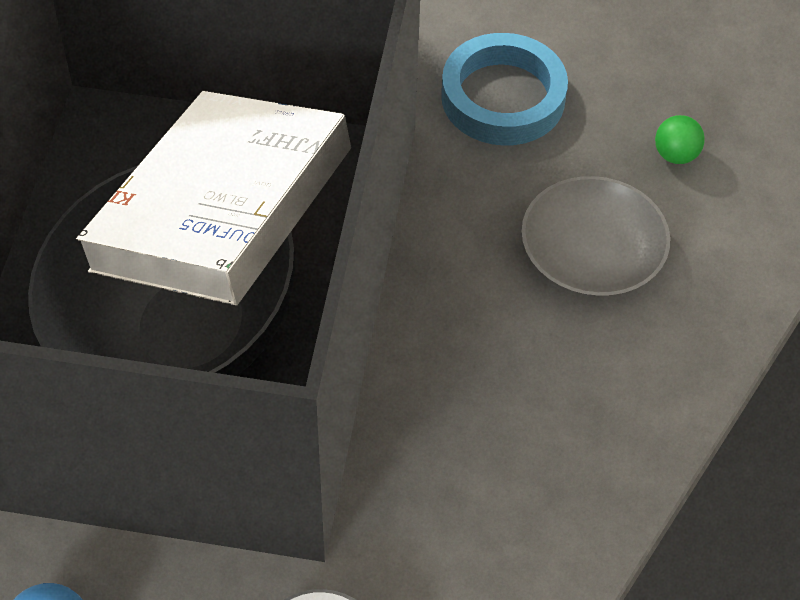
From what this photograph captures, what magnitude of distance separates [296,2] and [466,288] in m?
0.255

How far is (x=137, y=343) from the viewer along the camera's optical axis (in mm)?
1184

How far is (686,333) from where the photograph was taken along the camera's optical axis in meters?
1.206

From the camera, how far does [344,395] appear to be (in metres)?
1.064

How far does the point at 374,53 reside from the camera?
1.240m

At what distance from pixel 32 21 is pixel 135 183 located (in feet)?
0.636

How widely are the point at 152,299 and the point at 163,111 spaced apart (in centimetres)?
19.6

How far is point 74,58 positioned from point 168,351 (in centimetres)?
28.7

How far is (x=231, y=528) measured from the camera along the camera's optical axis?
3.524 feet

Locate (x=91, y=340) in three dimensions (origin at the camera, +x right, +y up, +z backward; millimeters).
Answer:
(-228, -30, -1169)

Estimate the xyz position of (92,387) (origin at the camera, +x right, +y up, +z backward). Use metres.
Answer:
(-0.184, -0.052, -0.944)

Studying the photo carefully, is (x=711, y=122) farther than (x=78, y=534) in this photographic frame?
Yes

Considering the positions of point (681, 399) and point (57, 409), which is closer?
point (57, 409)

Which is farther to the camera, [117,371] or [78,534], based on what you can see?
[78,534]

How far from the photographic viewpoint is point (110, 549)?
3.599ft

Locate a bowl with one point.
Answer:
[596, 235]

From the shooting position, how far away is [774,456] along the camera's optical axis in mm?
1975

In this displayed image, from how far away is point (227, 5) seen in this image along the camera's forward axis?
4.013 ft
